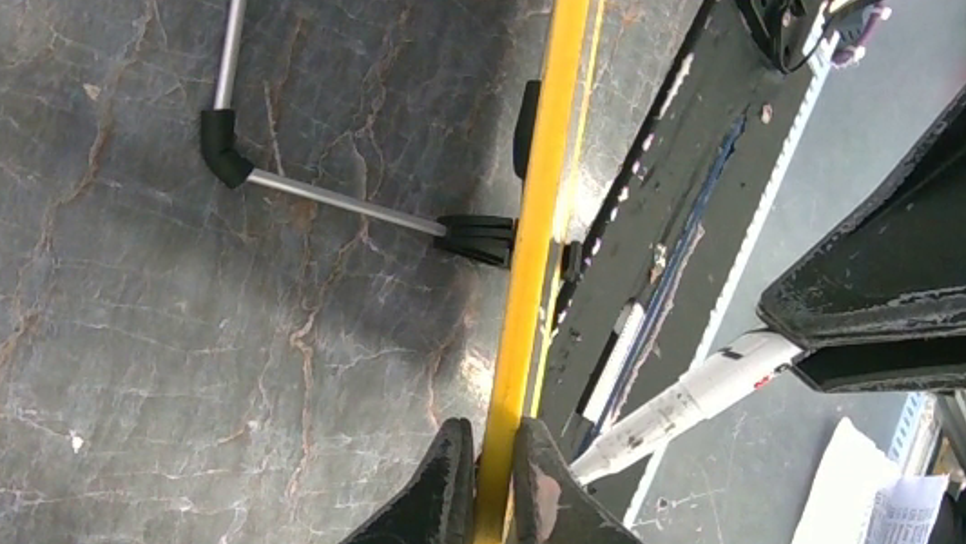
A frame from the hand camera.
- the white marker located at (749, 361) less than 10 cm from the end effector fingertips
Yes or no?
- Yes.
